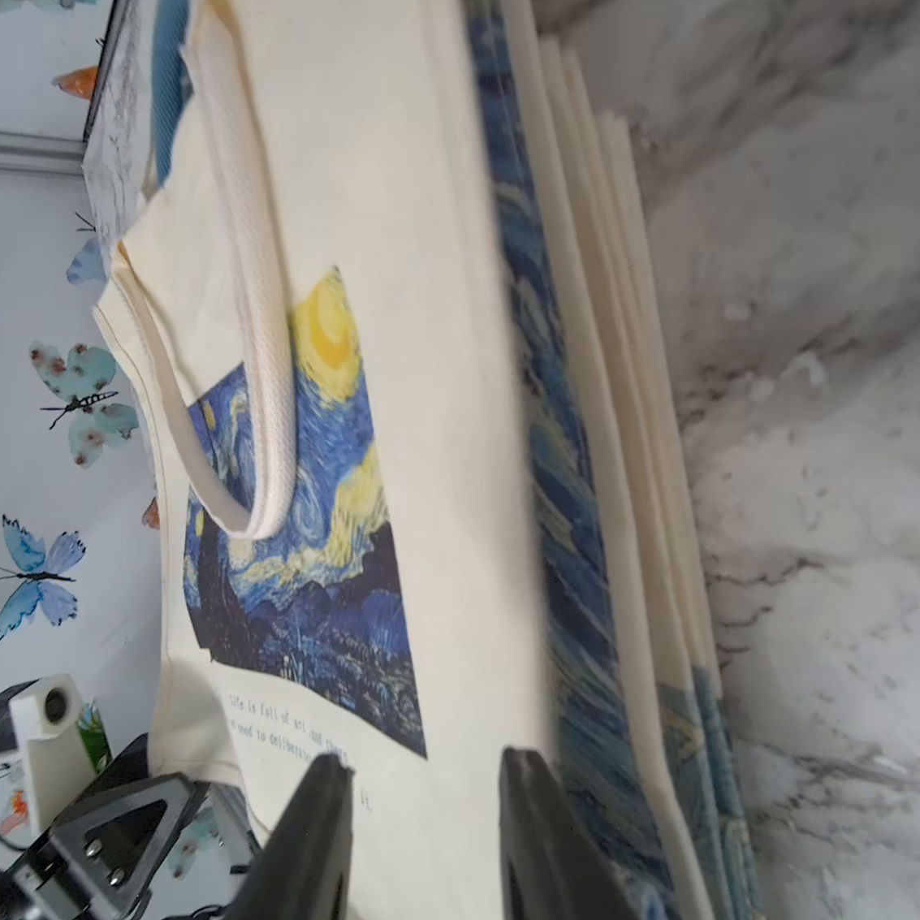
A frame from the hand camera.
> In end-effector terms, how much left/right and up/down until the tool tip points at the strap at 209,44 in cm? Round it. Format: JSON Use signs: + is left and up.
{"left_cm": 6, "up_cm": 12}
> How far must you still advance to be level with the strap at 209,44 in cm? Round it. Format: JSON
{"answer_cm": 12}
